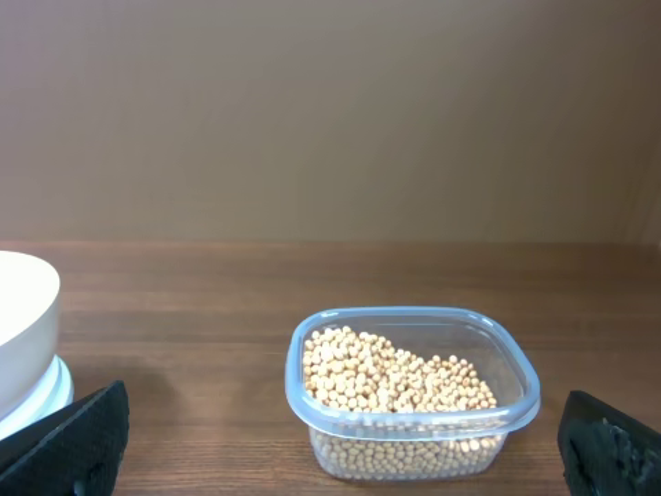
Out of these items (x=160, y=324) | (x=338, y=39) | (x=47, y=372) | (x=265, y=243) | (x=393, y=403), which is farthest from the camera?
(x=265, y=243)

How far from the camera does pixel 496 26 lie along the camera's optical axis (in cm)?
53.2

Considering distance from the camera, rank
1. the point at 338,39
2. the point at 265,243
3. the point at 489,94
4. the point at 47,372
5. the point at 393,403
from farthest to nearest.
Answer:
the point at 265,243 > the point at 489,94 > the point at 338,39 > the point at 47,372 > the point at 393,403

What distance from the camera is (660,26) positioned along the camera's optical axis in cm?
54.0

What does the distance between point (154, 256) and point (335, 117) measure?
29.2 centimetres

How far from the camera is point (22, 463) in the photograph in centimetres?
6.6

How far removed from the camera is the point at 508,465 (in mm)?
305

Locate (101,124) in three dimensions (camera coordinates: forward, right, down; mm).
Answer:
(559, -283, -153)

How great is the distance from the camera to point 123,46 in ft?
1.71

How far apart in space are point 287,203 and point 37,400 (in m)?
0.38

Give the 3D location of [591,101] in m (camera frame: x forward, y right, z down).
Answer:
(0.575, 0.345, -0.194)

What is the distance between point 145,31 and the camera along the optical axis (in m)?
0.52

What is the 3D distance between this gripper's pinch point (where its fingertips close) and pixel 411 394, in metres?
0.22

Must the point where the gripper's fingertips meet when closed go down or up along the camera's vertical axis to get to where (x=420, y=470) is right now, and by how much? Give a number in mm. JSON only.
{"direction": "down", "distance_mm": 105}

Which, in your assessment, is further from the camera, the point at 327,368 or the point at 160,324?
the point at 160,324

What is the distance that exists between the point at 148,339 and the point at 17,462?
0.38 meters

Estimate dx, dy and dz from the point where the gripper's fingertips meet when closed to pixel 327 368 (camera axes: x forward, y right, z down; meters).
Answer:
(0.194, -0.005, 0.043)

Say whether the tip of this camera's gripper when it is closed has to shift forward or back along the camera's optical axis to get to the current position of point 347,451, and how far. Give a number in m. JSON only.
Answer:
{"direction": "forward", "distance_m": 0.170}

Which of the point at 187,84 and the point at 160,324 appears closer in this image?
the point at 160,324

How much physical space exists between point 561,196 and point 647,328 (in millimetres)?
235

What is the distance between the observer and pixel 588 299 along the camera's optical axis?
1.678 feet

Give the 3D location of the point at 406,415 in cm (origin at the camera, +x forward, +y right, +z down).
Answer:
(24.9, 4.3, 9.4)

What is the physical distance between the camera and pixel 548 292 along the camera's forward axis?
0.53 m

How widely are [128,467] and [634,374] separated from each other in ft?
1.38

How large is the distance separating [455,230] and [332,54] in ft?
0.97

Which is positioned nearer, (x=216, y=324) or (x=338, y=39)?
(x=216, y=324)

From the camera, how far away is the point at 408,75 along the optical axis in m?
0.55
